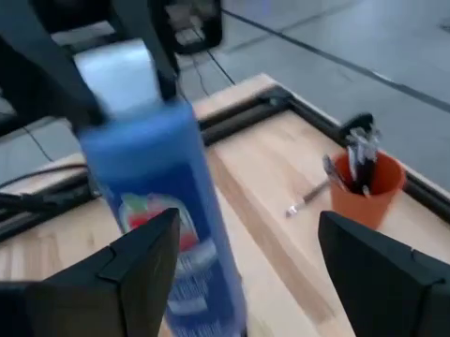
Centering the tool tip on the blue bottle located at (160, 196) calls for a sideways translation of 3.6 cm left.
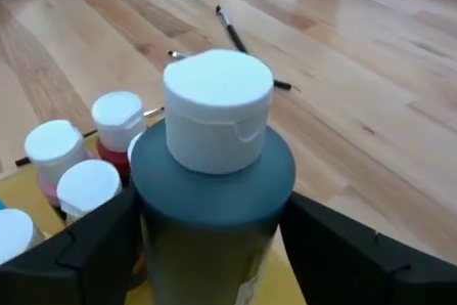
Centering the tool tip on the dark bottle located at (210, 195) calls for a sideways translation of 0.3 cm left.
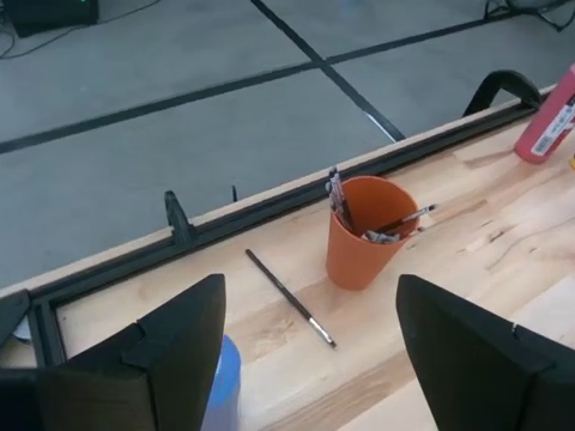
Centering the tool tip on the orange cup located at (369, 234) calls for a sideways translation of 5.9 cm right.
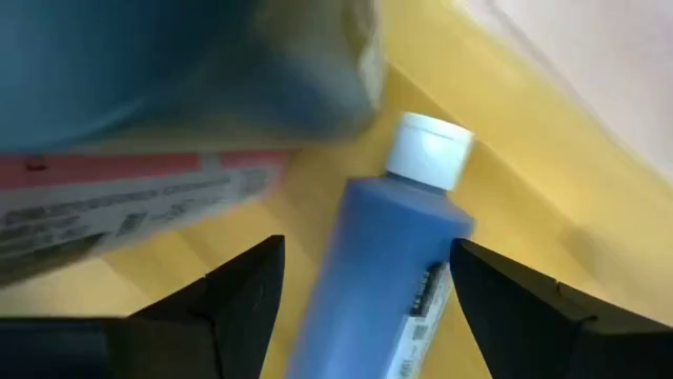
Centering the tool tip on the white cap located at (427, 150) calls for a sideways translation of 2.1 cm right.
